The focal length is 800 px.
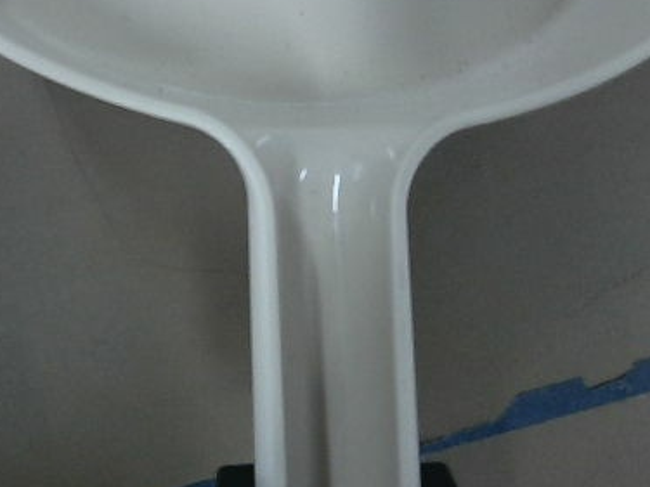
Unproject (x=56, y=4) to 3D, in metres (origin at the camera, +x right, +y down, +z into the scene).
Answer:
(-0.066, -0.059, 0.194)

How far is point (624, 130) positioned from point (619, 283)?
44 millimetres

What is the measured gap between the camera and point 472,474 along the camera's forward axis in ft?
0.773

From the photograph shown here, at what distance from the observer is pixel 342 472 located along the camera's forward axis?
146mm

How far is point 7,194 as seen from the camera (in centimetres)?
21.2

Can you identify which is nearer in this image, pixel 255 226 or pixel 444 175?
pixel 255 226

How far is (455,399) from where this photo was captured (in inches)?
9.21

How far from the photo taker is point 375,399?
0.479 ft

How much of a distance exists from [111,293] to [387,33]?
101 mm

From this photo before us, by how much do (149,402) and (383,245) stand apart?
102 millimetres

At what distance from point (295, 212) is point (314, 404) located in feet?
0.117

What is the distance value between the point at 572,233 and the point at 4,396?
166 mm

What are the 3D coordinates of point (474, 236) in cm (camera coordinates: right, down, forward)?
(4.2, -0.2, 23.3)

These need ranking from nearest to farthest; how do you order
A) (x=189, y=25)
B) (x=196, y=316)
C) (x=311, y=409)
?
(x=311, y=409)
(x=189, y=25)
(x=196, y=316)

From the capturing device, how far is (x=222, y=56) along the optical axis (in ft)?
0.666

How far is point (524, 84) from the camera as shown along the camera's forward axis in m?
0.175

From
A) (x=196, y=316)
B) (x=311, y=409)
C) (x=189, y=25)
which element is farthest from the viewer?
(x=196, y=316)

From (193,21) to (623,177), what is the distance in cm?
13.1

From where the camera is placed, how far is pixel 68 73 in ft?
0.526

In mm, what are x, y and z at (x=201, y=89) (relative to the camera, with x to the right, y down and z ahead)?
(-31, -40, 203)

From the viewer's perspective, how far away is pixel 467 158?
0.759 feet

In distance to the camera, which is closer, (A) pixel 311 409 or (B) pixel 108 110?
(A) pixel 311 409

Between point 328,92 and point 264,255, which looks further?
point 328,92
